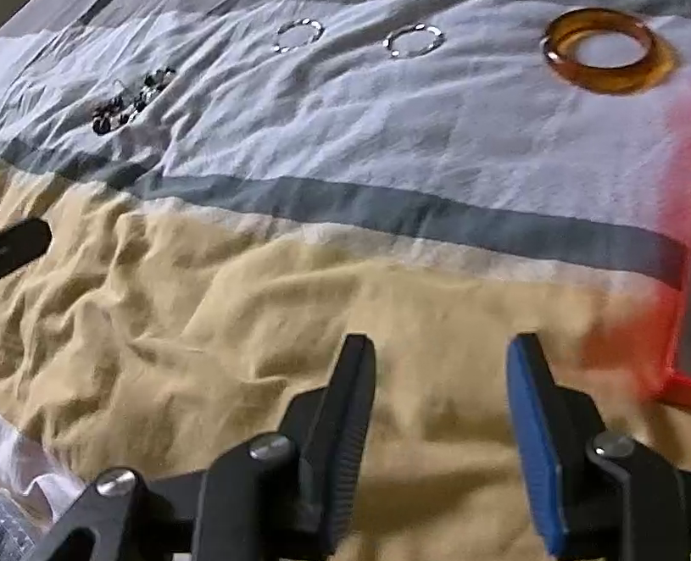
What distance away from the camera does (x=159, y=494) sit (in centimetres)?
7.8

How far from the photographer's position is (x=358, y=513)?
0.18m

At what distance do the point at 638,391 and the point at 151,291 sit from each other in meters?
0.24

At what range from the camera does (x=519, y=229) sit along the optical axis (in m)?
0.22

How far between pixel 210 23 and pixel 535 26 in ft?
0.93

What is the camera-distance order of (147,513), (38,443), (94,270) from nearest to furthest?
1. (147,513)
2. (38,443)
3. (94,270)

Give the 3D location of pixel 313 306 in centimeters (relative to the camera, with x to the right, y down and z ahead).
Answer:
(-1.4, 1.2, 23.2)

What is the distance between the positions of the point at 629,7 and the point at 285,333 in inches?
11.79

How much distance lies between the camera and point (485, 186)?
0.24 m

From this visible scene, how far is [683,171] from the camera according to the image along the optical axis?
20.9cm

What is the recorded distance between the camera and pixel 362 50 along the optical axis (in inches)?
12.71

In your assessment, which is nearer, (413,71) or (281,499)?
(281,499)

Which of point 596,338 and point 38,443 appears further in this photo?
point 38,443

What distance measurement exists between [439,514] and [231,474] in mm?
125

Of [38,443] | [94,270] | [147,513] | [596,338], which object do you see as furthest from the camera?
[94,270]

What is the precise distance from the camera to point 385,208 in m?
0.25

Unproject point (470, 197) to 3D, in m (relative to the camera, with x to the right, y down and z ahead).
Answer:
(0.059, -0.039, 0.241)

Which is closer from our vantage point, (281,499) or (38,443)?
(281,499)

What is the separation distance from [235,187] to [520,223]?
0.16 meters

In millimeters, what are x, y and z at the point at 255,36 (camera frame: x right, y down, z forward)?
(-77, -188, 375)

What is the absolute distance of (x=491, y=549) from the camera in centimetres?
16.4

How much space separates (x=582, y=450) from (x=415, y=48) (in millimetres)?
294

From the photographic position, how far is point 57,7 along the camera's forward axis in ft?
2.02
